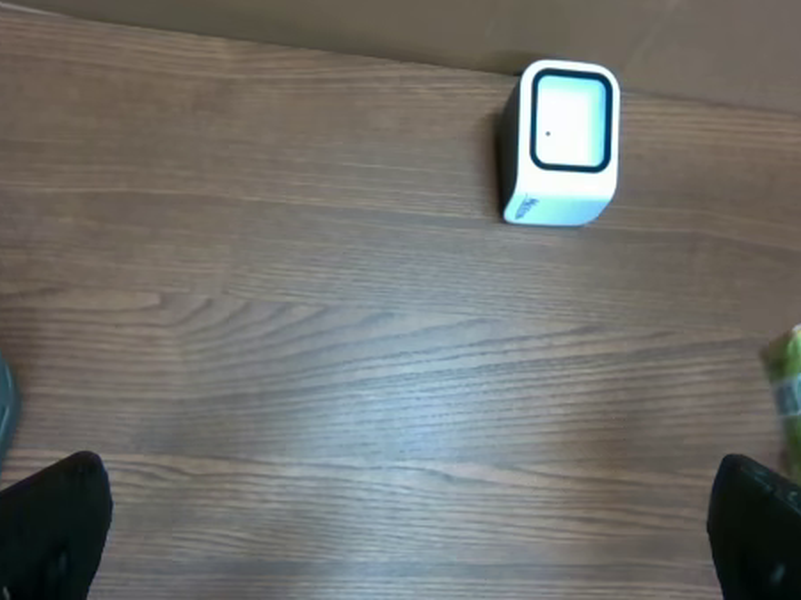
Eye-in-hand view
Operator: lateral delta fingertips to the scanner at (560, 142)
Roughly is fine. Spell it out.
Robot: right: thirteen centimetres
Operator: how far is the scanner at (560, 142) in front of gripper along the direction its pointing
Roughly is fine. Spell it out.
Robot: forty-one centimetres
